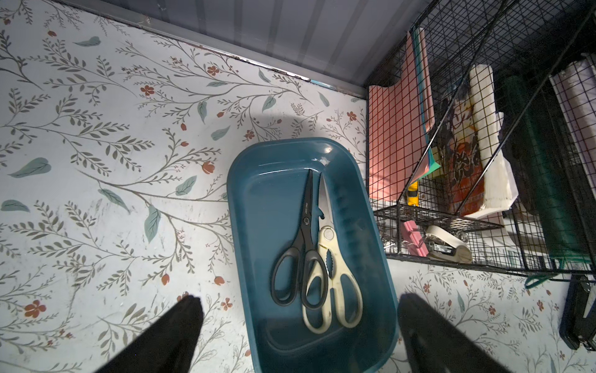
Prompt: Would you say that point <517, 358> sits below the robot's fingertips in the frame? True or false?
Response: true

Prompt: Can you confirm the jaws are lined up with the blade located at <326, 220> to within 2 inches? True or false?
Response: false

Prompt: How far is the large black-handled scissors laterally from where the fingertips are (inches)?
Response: right by 0.3 inches

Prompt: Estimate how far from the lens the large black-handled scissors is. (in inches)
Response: 10.9 inches

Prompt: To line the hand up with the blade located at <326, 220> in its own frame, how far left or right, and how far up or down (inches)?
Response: right by 1.6 inches; down by 3.5 inches

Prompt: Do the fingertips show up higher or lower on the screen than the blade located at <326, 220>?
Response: lower

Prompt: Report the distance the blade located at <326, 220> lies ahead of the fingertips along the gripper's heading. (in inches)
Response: 7.2 inches

